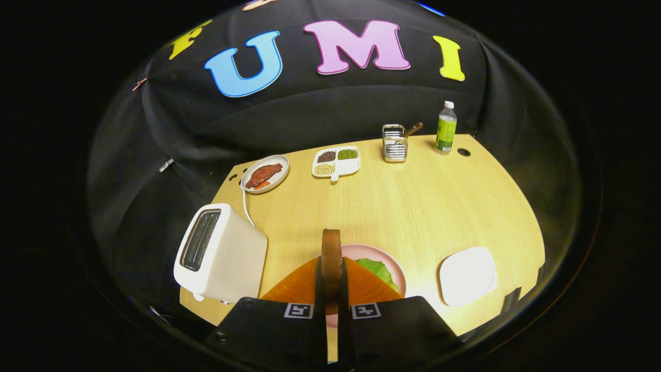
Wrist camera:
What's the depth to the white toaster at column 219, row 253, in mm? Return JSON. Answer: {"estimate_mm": 215}
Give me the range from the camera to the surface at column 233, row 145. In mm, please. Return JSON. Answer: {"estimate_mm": 671}
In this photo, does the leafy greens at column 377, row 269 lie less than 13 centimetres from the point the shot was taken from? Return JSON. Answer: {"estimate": false}
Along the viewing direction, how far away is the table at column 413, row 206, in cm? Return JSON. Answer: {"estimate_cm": 38.2}
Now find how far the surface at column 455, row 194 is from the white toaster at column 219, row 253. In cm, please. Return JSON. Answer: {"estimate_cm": 54.7}
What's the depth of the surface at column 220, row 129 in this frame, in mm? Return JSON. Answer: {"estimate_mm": 590}
